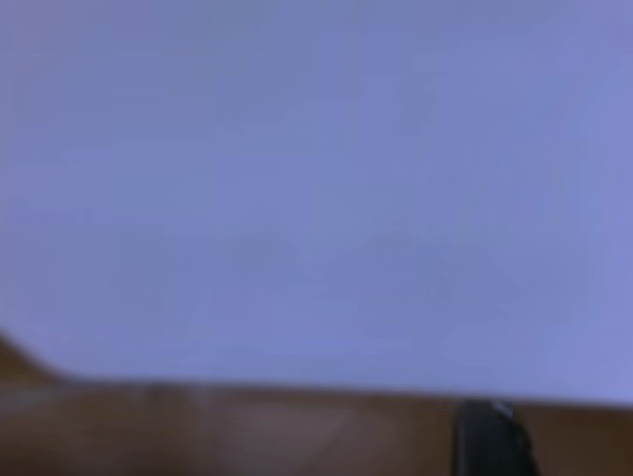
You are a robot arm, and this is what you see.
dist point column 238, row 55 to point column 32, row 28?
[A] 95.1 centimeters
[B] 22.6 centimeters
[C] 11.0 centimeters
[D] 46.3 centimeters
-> C
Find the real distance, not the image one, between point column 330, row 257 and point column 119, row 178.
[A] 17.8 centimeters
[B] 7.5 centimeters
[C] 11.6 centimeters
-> C
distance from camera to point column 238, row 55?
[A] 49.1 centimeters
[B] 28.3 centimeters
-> A
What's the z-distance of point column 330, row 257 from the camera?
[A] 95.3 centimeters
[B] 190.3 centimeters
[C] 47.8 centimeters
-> C
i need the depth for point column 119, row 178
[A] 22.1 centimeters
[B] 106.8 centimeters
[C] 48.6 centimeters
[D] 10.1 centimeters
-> C
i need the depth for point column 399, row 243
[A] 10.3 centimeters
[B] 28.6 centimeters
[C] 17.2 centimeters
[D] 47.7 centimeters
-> D
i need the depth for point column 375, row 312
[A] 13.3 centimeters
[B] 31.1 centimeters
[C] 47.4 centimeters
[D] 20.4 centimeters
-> C
